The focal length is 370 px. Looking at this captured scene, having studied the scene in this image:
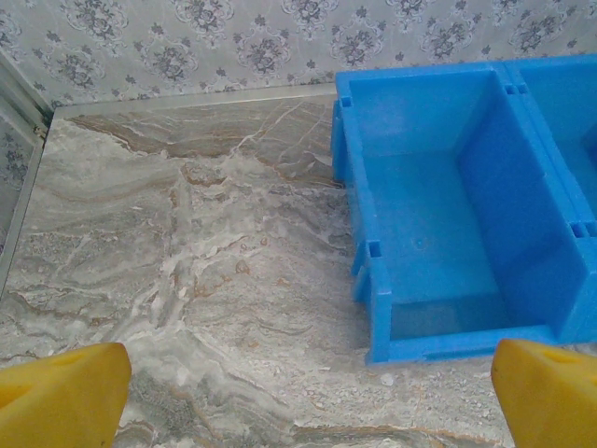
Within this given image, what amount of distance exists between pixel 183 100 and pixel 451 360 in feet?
1.39

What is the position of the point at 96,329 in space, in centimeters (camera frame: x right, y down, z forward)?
(-19.1, 9.8, 33.6)

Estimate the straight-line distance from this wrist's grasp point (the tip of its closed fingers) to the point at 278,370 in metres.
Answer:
0.24

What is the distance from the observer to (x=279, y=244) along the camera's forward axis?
0.37 m

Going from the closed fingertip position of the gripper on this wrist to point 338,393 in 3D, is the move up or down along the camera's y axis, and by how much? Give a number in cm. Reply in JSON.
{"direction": "down", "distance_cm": 10.8}

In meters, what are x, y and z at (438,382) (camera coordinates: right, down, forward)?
(0.116, 0.135, 0.310)

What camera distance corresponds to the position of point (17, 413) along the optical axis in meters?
0.06

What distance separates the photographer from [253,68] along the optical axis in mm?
464

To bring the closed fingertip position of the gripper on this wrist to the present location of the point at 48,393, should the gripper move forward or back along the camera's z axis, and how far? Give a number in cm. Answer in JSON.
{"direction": "back", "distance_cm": 2.6}

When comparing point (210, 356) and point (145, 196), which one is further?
point (145, 196)

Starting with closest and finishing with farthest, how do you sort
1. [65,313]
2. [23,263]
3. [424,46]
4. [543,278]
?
[543,278], [65,313], [23,263], [424,46]

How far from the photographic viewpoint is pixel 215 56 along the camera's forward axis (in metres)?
0.44

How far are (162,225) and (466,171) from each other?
329 mm

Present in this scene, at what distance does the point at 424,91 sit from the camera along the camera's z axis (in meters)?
0.34

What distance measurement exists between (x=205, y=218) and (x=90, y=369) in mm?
316

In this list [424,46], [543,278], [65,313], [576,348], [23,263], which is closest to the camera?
[543,278]

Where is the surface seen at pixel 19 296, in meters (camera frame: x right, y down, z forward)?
(-0.276, 0.070, 0.352)

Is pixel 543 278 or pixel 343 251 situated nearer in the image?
pixel 543 278

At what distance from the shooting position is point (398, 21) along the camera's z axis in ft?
1.41

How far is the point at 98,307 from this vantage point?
0.35 metres

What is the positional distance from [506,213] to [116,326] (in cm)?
37.2

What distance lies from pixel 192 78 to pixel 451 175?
1.115ft

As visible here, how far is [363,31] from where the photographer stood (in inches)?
17.14

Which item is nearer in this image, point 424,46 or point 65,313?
point 65,313

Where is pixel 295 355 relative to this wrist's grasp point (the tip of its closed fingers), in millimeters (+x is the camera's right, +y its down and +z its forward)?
(-8, 80, 230)

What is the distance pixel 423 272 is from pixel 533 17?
351 mm

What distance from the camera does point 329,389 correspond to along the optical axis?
31.0 cm
